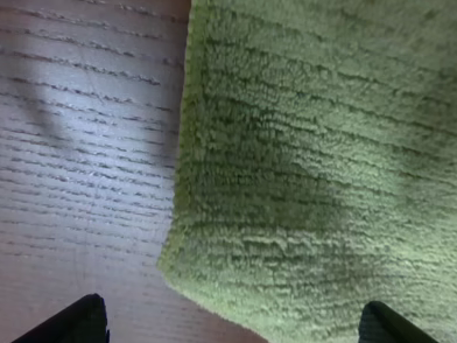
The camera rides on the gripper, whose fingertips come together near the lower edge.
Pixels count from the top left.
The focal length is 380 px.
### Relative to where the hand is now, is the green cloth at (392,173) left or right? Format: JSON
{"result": "right"}

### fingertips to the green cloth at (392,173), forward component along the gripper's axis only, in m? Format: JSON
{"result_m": 0.032}

